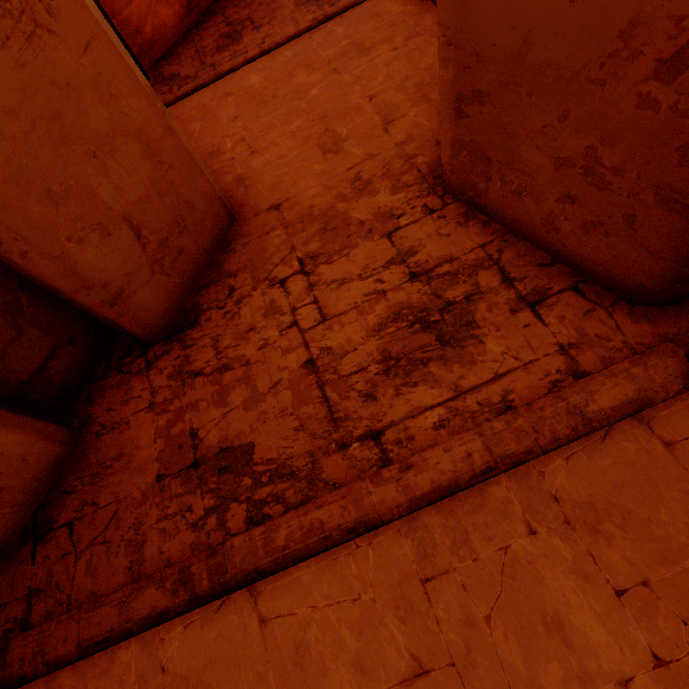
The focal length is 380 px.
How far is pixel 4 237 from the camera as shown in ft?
8.34

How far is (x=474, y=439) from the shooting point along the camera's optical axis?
9.15 ft

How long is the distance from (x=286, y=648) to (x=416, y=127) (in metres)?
5.04

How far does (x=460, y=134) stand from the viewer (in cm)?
312

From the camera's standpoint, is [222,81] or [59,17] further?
[222,81]

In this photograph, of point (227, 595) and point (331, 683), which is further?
point (227, 595)

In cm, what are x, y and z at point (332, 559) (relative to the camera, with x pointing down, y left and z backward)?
(150, 9, -272)

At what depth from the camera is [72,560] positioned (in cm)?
318

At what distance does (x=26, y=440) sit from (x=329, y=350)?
2.73 metres

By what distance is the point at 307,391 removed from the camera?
130 inches

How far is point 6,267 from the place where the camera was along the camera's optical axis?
3050mm

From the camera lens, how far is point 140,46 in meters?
6.72

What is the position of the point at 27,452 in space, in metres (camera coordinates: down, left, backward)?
(0.94, 2.77, -3.26)

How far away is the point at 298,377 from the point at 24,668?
2.98 meters

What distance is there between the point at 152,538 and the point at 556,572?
294 centimetres

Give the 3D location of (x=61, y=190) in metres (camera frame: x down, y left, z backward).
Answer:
(-1.16, 2.12, -2.72)

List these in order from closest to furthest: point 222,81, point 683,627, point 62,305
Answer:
point 683,627, point 62,305, point 222,81

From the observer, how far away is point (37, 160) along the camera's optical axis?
100 inches

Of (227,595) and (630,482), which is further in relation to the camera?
(227,595)

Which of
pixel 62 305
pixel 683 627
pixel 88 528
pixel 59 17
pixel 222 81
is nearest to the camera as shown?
pixel 683 627

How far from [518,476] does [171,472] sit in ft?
9.11

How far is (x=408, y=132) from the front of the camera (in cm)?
438

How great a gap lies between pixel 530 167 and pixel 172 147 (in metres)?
3.12
